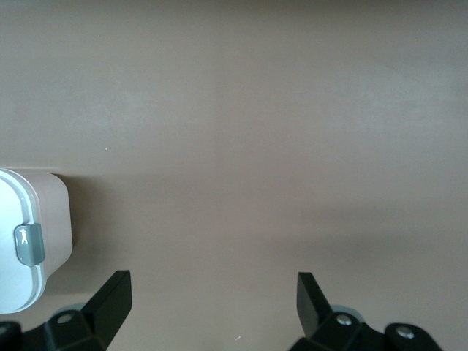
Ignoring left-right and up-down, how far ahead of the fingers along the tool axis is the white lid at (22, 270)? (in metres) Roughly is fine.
Around 0.26 m
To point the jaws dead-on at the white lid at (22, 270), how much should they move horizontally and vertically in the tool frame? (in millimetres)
314 mm left and 114 mm down
